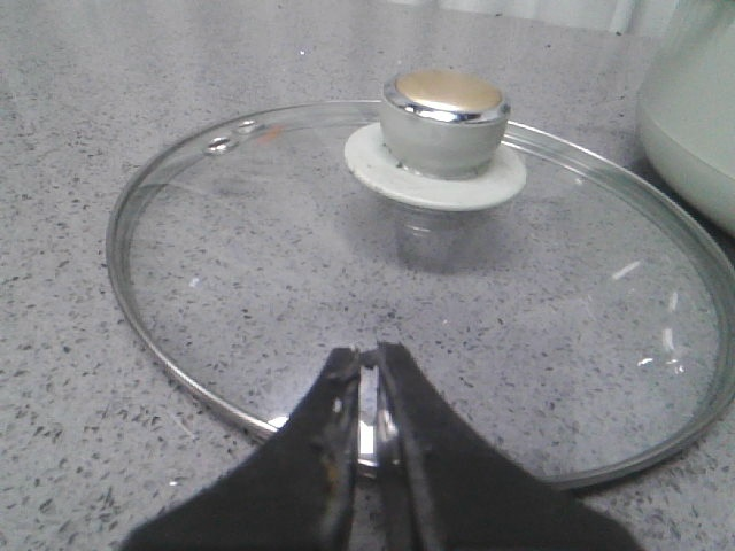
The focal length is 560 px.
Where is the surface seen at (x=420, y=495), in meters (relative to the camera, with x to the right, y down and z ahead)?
(0.006, 0.026, 0.062)

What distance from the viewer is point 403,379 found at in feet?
0.32

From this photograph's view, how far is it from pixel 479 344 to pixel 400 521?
115 millimetres

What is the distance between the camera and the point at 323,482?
2.55 inches

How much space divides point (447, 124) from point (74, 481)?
0.503 ft

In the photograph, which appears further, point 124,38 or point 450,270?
point 124,38

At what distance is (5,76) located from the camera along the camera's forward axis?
331mm

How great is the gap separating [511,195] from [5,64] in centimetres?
31.9

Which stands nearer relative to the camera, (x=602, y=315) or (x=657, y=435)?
(x=657, y=435)

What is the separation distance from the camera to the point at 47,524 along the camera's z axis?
0.422 feet

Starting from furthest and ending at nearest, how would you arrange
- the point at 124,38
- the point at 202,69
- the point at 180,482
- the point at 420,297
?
the point at 124,38 > the point at 202,69 > the point at 420,297 > the point at 180,482

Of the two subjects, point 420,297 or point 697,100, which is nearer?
point 420,297

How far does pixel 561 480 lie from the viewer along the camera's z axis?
0.15 meters

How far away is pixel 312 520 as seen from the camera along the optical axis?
0.06m

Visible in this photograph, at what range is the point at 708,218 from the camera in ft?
0.82

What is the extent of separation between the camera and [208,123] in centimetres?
30.7

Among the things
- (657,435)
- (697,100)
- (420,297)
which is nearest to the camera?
(657,435)

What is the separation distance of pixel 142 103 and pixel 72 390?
0.682 feet

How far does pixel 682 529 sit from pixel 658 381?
0.05 metres

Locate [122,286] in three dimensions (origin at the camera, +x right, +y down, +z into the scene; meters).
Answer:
(-0.083, 0.011, 0.193)

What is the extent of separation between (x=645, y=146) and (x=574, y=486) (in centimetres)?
18.9

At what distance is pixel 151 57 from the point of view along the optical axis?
0.38 meters

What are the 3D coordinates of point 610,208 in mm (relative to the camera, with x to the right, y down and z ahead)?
(117, -21, 276)
